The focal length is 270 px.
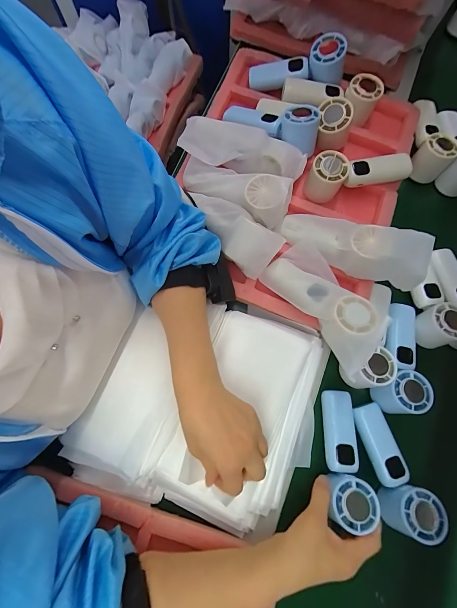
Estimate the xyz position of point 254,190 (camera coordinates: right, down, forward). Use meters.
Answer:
(0.036, -0.155, 0.373)

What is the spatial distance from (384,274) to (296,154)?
8.33 inches

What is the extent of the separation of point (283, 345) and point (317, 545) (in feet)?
0.694

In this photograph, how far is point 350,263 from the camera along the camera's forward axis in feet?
1.221

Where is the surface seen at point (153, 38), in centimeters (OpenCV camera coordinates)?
(-18.5, -65.6, 67.4)

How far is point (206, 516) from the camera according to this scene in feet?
1.141

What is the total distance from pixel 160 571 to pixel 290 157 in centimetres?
51.3

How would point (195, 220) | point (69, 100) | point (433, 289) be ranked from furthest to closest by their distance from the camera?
point (433, 289) > point (195, 220) > point (69, 100)

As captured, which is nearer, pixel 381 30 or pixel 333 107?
pixel 333 107

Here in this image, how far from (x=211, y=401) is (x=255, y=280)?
180mm

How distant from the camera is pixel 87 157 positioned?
0.642ft

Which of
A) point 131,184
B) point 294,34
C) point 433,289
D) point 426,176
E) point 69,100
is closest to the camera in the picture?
point 69,100

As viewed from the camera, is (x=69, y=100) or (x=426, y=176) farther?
(x=426, y=176)

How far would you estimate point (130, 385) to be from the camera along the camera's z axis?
34.7 centimetres

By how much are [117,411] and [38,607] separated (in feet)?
0.545

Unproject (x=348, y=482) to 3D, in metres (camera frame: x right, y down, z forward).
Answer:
(0.142, 0.213, 0.324)

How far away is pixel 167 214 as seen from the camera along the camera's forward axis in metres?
0.288

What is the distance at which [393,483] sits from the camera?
0.345 meters

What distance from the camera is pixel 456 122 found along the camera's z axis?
52.3 cm

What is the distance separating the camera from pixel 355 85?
0.443 metres

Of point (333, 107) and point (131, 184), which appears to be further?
point (333, 107)

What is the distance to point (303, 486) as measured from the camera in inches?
13.75

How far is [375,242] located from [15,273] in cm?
38.5
